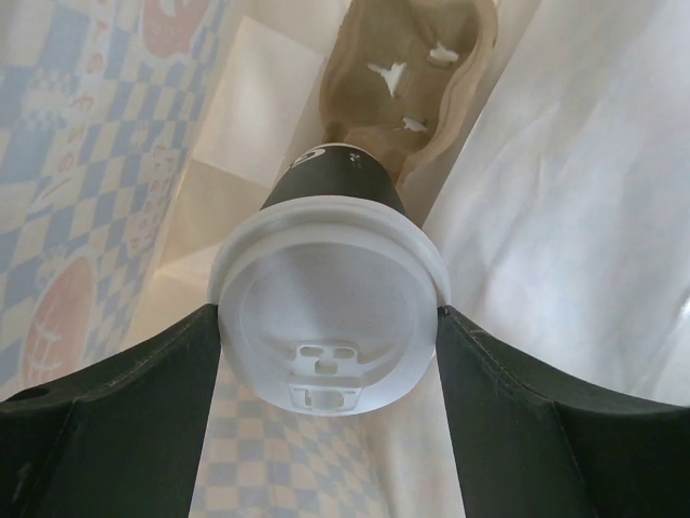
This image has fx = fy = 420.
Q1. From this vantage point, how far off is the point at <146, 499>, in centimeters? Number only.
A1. 9.0

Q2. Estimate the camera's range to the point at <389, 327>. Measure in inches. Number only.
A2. 5.4

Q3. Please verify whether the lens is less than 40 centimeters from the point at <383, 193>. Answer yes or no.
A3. yes

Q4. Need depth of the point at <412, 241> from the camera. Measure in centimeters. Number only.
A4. 13.1

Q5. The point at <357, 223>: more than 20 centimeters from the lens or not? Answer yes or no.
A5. no

